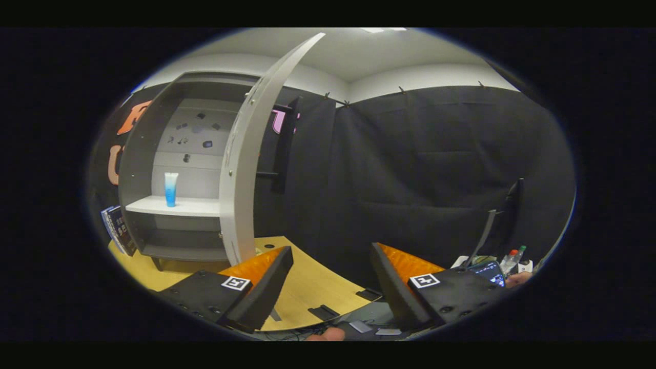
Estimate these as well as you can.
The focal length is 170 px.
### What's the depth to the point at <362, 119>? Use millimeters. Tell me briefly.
Looking through the camera, the point at <362, 119> is about 1271 millimeters away.

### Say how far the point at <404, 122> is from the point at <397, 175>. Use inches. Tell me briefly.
The distance of the point at <404, 122> from the point at <397, 175> is about 17.4 inches.

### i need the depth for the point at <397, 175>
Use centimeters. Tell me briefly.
Relative to the camera, the point at <397, 175> sits at a depth of 106.7 centimeters.

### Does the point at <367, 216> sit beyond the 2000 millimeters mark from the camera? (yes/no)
no

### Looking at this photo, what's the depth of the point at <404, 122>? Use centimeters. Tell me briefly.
The point at <404, 122> appears at a camera distance of 100.7 centimeters.

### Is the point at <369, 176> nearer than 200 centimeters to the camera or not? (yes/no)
yes

